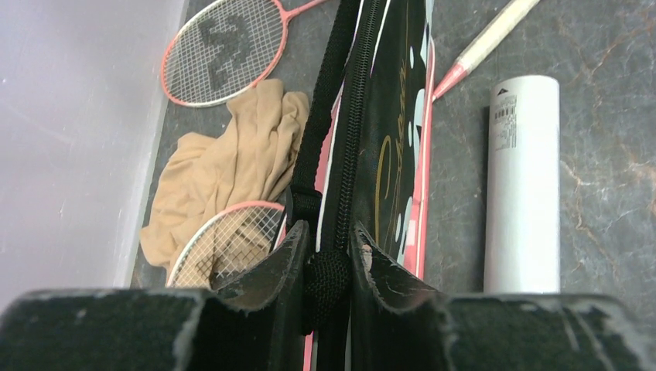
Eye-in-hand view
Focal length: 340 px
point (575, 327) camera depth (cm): 3.1
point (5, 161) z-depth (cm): 39.2
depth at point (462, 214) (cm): 38.3
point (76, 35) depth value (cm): 46.0
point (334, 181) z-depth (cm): 13.1
